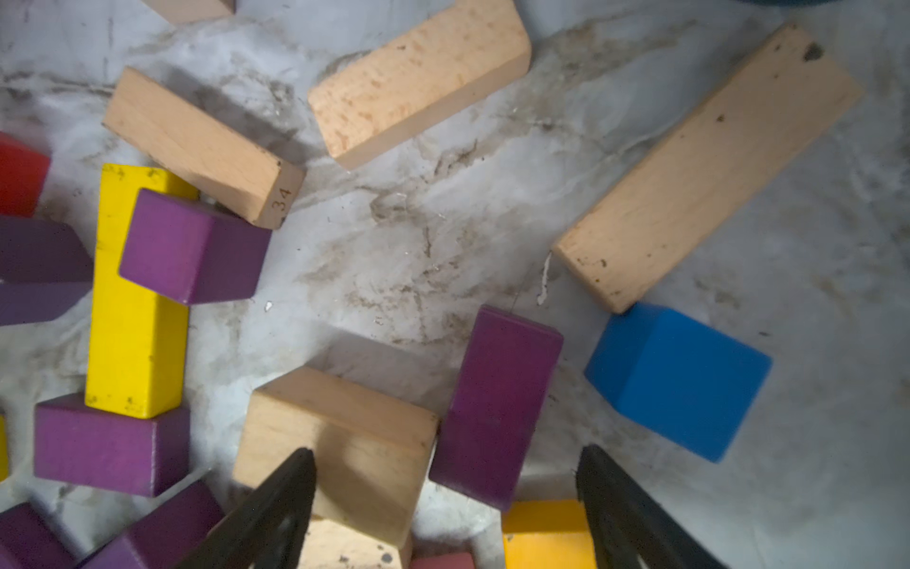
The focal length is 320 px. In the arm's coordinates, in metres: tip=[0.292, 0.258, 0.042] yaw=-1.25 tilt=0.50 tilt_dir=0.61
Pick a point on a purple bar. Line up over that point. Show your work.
Purple bar: pixel (497, 404)
Spot straight below the gripper: (455, 445)
Offset right in the picture ≈ 0.014 m
Offset up in the picture ≈ 0.013 m
Picture right, in the arm's axes = (cos(yaw), sin(yaw)) = (cos(-1.25), sin(-1.25)) = (0.315, -0.949)
Picture up, in the arm's axes = (-sin(yaw), cos(yaw)) = (0.949, 0.315)
Move = offset right × picture right + offset up × picture up = 0.014 × (0.315, -0.949) + 0.013 × (0.949, 0.315) = (0.017, -0.009) m
New position = tip + move = (0.292, 0.258) + (0.017, -0.009) = (0.309, 0.249) m
Length of the move = √(0.017² + (-0.009)²) = 0.019 m
Lined up before the move (within 0.02 m)? 0.019 < 0.02, so yes
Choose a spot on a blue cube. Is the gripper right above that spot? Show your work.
Blue cube: pixel (679, 379)
Spot straight below the gripper: (455, 445)
Offset right in the picture ≈ 0.061 m
Offset up in the picture ≈ 0.027 m
Picture right, in the arm's axes = (cos(yaw), sin(yaw)) = (cos(-1.25), sin(-1.25)) = (0.315, -0.949)
Picture up, in the arm's axes = (-sin(yaw), cos(yaw)) = (0.949, 0.315)
Move = offset right × picture right + offset up × picture up = 0.061 × (0.315, -0.949) + 0.027 × (0.949, 0.315) = (0.045, -0.049) m
New position = tip + move = (0.292, 0.258) + (0.045, -0.049) = (0.337, 0.209) m
Length of the move = √(0.045² + (-0.049)²) = 0.067 m
Lined up (within 0.02 m)? 0.067 ≥ 0.02, so no
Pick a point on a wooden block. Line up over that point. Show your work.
Wooden block: pixel (340, 443)
Spot straight below the gripper: (455, 445)
Offset right in the picture ≈ -0.033 m
Offset up in the picture ≈ 0.005 m
Picture right, in the arm's axes = (cos(yaw), sin(yaw)) = (cos(-1.25), sin(-1.25)) = (0.315, -0.949)
Picture up, in the arm's axes = (-sin(yaw), cos(yaw)) = (0.949, 0.315)
Move = offset right × picture right + offset up × picture up = -0.033 × (0.315, -0.949) + 0.005 × (0.949, 0.315) = (-0.006, 0.033) m
New position = tip + move = (0.292, 0.258) + (-0.006, 0.033) = (0.286, 0.291) m
Length of the move = √((-0.006)² + 0.033²) = 0.034 m
Lined up before the move (within 0.02 m)? 0.034 ≥ 0.02, so no
